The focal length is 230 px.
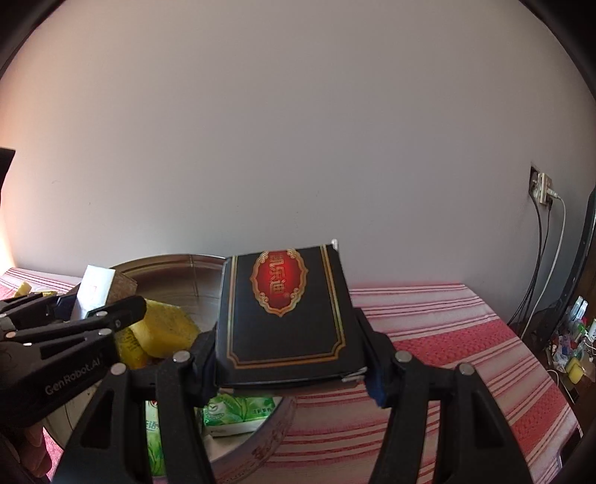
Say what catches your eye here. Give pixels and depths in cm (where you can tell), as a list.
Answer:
- wall socket [541,189]
- striped cloth [466,335]: 23.1 cm
- black box [283,317]: 8.8 cm
- plain pale wall [298,130]: 24.7 cm

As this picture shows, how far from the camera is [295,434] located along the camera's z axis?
136 millimetres

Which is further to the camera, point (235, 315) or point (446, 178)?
point (446, 178)

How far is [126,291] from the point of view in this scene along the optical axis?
146 mm

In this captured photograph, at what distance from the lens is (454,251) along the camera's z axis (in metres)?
0.329

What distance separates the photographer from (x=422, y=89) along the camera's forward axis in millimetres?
216

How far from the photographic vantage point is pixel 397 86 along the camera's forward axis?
21.7 cm

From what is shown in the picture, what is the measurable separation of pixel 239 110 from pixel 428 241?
32.9cm

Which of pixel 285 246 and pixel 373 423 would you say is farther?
pixel 285 246

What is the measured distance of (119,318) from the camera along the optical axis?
103 millimetres

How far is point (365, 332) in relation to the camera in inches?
3.42

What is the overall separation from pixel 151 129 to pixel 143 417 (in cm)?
31.4

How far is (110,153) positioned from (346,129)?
13.12 inches

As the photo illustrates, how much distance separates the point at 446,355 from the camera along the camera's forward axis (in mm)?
205

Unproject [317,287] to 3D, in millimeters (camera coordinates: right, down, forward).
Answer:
(11, 14, 95)

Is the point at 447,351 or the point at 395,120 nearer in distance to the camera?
the point at 447,351

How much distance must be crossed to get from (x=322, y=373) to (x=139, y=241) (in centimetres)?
33.2

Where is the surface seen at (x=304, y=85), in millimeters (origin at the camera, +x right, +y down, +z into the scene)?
(16, -201, 221)
